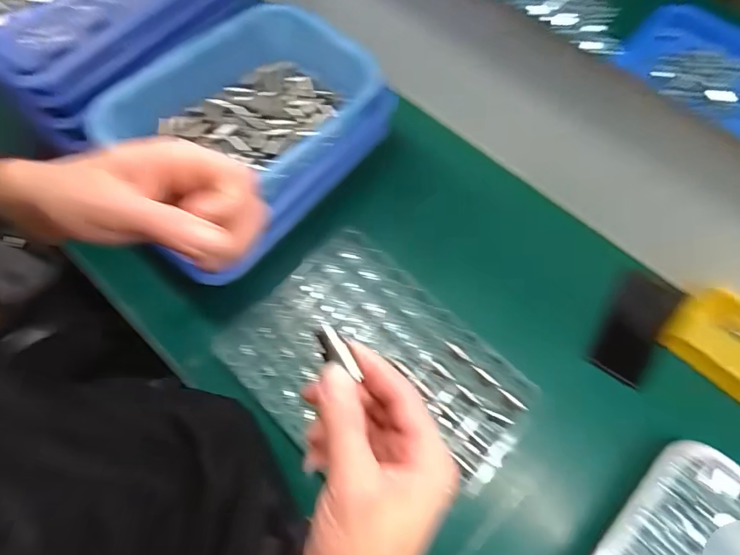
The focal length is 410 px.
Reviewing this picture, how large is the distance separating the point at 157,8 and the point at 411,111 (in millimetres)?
395

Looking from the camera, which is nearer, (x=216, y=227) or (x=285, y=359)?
(x=216, y=227)

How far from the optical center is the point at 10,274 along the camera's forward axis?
22.9 centimetres

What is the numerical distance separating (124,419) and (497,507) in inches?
17.33

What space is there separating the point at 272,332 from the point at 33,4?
482 millimetres

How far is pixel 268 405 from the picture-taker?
513 millimetres

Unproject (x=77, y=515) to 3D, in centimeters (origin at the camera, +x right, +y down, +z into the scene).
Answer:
(-16.8, 13.7, 23.5)

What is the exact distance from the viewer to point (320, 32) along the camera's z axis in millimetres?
576

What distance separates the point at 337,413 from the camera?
0.20 metres

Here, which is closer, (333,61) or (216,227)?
(216,227)

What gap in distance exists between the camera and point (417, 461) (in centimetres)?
20.6

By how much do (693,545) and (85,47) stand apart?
0.89 m

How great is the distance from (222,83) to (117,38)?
5.29 inches

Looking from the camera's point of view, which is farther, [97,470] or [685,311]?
[685,311]

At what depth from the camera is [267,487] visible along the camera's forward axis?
0.39 metres

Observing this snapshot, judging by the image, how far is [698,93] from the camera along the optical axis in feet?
2.26

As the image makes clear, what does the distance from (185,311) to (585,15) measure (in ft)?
2.75

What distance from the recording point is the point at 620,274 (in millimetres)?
613

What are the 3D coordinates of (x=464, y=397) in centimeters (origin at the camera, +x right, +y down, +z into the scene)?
(12.3, 15.5, 53.0)

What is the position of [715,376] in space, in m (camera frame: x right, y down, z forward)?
(0.431, 0.123, 0.511)

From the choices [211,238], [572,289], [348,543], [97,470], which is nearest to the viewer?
[348,543]

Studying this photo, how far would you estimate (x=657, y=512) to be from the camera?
453mm

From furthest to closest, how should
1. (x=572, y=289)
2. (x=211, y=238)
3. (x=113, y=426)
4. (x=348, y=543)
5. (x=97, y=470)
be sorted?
(x=572, y=289) > (x=113, y=426) > (x=97, y=470) > (x=211, y=238) > (x=348, y=543)
